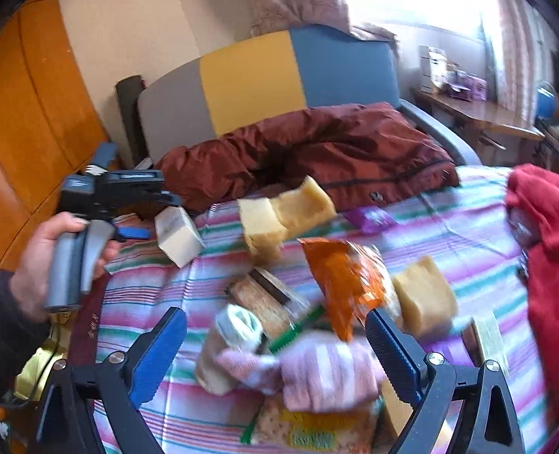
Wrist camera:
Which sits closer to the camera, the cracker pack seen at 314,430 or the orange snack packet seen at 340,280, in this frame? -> the cracker pack
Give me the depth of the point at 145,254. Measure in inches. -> 14.1 in
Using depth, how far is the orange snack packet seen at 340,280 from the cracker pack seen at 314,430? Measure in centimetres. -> 12.8 cm
